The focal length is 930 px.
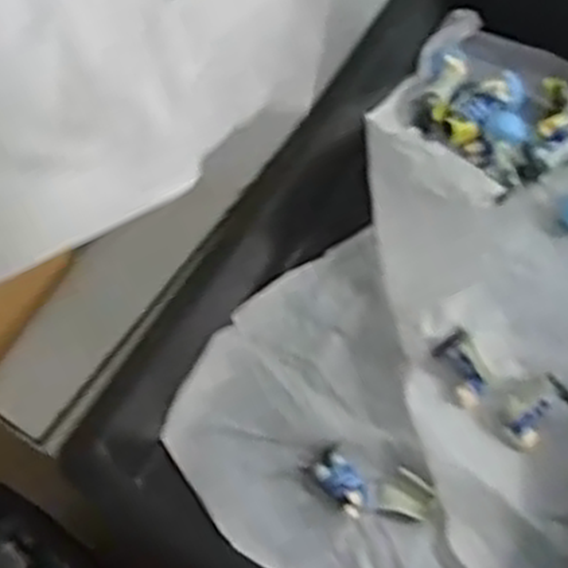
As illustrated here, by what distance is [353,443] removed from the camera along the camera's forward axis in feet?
1.851

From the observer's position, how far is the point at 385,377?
58.4 centimetres

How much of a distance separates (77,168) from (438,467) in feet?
0.973

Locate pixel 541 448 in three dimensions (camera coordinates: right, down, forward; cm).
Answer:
(15.6, 10.0, 55.3)

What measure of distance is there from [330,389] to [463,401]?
83 millimetres

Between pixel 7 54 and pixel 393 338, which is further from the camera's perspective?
pixel 393 338

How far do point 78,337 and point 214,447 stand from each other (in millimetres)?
204

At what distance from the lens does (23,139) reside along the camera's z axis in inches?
13.16

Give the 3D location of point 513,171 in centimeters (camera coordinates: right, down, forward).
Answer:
(15.4, -7.4, 62.2)

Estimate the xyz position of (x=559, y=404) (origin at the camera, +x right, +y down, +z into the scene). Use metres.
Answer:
(0.168, 0.074, 0.558)

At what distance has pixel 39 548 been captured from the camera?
1110 millimetres

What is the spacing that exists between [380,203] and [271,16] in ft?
0.663

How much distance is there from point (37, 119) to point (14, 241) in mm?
45

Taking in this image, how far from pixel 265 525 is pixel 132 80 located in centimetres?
29.7

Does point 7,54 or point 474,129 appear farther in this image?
point 474,129

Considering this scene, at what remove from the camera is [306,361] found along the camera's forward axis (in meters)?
0.589

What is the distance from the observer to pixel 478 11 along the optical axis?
25.76 inches

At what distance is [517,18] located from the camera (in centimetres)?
64.9

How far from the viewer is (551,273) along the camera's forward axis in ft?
2.014

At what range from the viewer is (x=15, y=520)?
1.120 m
